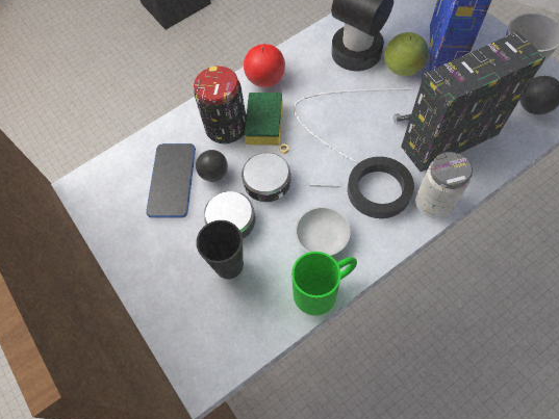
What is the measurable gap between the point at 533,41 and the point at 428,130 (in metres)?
0.32

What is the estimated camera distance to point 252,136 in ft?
2.87

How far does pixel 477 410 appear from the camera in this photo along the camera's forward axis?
1377 millimetres

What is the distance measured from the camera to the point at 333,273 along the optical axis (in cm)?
72.3

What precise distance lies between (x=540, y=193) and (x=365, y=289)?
118.3cm

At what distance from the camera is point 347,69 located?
961 millimetres

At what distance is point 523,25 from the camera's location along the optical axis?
886 millimetres

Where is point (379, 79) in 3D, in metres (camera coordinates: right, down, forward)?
(0.193, -0.252, 0.952)

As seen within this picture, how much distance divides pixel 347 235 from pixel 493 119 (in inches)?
12.12

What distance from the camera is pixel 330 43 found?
1.00 meters

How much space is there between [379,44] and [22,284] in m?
0.80

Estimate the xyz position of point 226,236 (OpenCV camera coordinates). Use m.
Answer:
(-0.084, 0.043, 0.752)

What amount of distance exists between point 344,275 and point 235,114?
33.0 cm

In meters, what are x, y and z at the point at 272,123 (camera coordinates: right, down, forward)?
(-0.014, -0.156, 0.875)

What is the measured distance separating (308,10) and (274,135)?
4.775 feet

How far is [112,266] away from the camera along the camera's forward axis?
800 millimetres

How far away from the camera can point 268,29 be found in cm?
208.0

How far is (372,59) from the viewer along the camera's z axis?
94.1 centimetres
